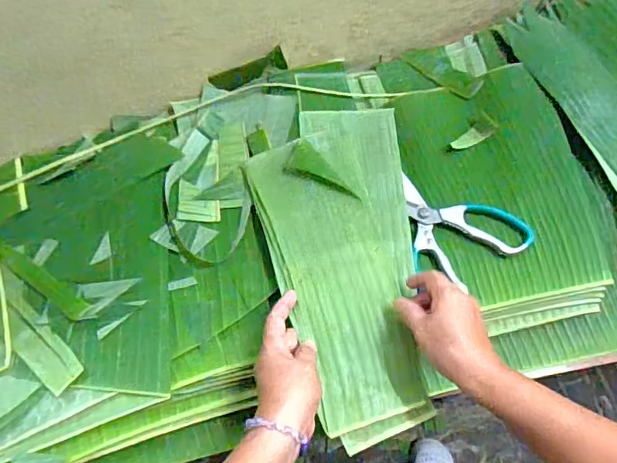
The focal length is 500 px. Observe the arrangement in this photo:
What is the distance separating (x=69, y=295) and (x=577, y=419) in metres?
0.505

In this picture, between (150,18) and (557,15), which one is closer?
(150,18)

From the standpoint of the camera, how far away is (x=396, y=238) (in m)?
0.581

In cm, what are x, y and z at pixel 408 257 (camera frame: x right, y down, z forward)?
(11.8, 3.1, 57.4)

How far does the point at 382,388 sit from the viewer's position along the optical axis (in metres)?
0.500

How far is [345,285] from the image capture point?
1.781ft

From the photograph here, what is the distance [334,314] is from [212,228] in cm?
17.9

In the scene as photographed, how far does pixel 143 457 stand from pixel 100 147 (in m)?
0.369

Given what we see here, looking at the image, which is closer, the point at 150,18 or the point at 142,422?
the point at 142,422

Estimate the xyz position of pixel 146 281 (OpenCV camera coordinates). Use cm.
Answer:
(-17.3, 5.7, 55.0)

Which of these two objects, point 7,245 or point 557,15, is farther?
point 557,15

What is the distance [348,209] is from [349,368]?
0.188m

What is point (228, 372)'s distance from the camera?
0.531 meters

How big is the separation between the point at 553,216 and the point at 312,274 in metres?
0.305

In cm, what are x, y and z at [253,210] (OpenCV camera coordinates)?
(-6.4, -2.2, 60.2)

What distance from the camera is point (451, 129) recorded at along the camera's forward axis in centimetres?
64.6

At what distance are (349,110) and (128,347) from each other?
39.6 centimetres

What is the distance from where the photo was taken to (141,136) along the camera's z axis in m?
0.639

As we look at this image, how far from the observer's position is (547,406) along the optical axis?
0.379 m

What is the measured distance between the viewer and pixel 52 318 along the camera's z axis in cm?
54.0

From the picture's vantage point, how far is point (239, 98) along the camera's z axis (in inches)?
26.07

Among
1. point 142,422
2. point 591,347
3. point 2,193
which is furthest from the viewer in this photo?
point 2,193

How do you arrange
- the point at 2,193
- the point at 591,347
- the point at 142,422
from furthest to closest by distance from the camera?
the point at 2,193 → the point at 591,347 → the point at 142,422
